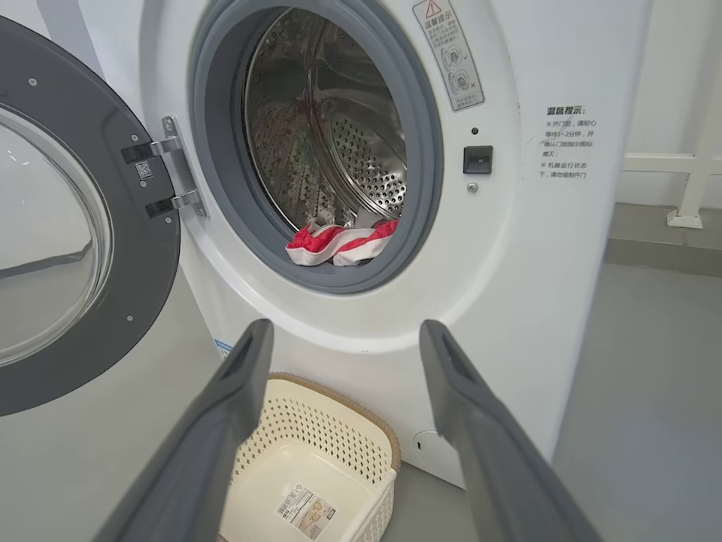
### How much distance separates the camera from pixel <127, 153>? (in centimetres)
41.1 centimetres

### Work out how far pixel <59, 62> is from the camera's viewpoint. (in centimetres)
34.4 centimetres

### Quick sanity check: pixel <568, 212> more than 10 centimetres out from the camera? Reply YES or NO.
YES

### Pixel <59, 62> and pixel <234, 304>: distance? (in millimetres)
352 millimetres

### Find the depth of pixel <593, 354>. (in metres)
0.670 metres

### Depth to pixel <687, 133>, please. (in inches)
31.2 inches

